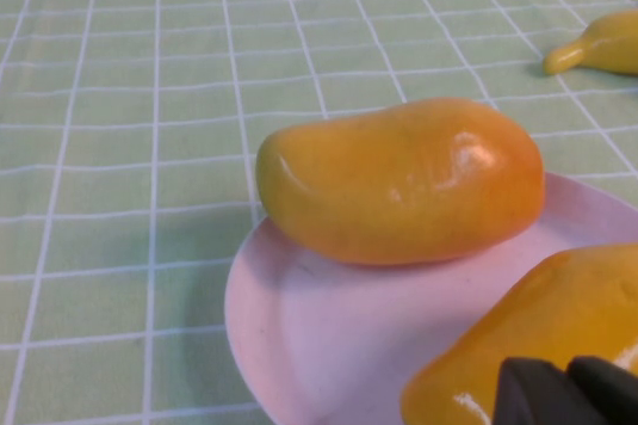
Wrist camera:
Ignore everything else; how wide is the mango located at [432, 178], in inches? Maybe 2.4 inches.
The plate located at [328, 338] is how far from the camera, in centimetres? The camera is 27.9 centimetres from the plate located at [328, 338].
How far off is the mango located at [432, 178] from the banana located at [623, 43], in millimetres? The distance is about 221 millimetres.
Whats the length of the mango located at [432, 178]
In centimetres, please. Roughly 10.9 centimetres at its longest.
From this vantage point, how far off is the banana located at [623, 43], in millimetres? I'd say 411 millimetres.
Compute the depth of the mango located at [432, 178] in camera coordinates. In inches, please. About 10.4 inches from the camera.
